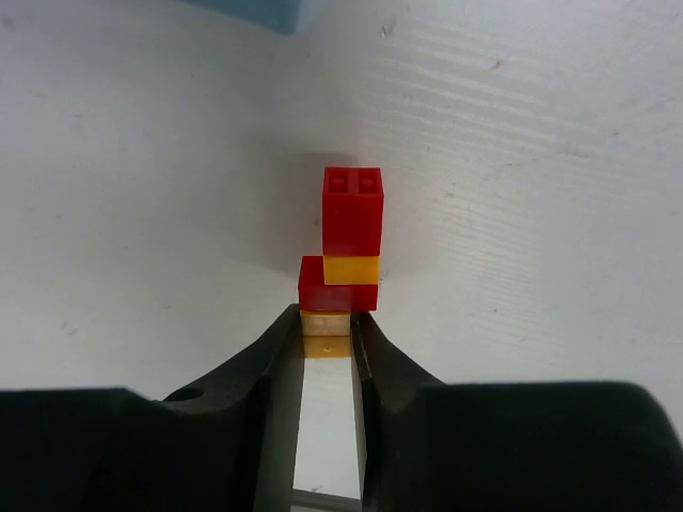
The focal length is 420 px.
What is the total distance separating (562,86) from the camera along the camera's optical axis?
0.390 feet

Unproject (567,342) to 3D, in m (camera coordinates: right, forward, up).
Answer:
(0.093, 0.174, -0.035)

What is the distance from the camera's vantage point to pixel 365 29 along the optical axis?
11.2cm

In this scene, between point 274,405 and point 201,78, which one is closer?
point 274,405

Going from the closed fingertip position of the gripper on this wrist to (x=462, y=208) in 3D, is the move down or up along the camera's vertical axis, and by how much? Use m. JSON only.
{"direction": "up", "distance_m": 0.036}

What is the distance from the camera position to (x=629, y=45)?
113 mm

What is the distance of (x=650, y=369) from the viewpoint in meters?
0.182

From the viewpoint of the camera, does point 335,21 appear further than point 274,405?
Yes

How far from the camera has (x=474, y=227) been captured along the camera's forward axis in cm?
14.5

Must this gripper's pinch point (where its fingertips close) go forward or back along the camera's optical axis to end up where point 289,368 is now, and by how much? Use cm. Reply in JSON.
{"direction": "back", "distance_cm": 4.6}

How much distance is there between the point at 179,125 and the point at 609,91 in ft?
0.416

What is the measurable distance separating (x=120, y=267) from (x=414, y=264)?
0.110 meters

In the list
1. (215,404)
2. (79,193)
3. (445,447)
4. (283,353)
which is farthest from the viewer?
(79,193)

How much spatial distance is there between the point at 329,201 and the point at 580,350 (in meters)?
0.134

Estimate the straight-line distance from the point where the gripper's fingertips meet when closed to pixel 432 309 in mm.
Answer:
43

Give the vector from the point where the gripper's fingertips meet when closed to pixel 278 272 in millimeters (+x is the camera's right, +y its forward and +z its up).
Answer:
(-19, 9, 14)

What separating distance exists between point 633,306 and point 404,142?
0.114 m

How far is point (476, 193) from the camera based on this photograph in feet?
0.453

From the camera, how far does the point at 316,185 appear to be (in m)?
0.138

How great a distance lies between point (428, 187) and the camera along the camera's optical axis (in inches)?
5.41

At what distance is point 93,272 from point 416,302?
12.5 cm

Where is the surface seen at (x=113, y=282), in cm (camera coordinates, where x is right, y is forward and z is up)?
(-8.9, 16.2, -0.9)

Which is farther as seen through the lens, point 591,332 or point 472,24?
point 591,332

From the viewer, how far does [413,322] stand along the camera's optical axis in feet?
0.558

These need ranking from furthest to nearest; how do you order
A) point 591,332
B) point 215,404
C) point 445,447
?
point 591,332 → point 215,404 → point 445,447

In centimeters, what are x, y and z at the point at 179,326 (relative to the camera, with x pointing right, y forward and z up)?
(-6.8, 17.4, -2.8)
